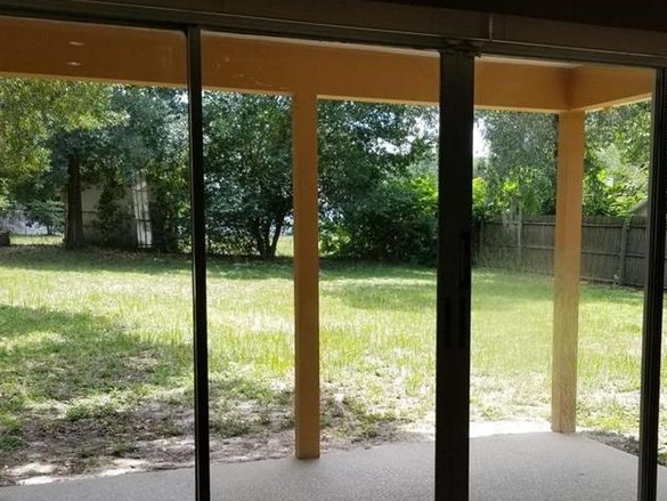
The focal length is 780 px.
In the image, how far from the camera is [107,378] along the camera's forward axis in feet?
9.37

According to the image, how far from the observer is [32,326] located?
280 cm

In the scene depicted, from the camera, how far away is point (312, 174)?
3.06 m

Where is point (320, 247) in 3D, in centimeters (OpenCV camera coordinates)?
(-5, -1, 306)

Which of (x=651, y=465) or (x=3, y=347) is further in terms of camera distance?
(x=651, y=465)

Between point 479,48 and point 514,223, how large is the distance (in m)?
0.69

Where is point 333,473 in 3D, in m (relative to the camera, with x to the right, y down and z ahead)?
(0.00, 0.95, 3.29)

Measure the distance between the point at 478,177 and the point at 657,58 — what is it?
94 centimetres

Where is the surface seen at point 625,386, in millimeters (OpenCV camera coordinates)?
(1295, 600, 3365)

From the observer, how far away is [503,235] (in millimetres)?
3146

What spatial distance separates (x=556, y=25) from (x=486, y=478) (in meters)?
1.84

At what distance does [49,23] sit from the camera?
269 cm

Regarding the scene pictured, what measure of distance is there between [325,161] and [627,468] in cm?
190

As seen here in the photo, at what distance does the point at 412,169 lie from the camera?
10.1ft

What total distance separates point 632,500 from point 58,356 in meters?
2.47

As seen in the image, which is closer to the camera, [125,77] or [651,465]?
[125,77]

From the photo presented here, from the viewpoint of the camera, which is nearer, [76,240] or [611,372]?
[76,240]

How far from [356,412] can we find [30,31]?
1.82 meters

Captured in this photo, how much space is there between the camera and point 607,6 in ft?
10.2

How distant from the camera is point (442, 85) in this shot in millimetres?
3019

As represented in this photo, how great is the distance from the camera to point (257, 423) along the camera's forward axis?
119 inches
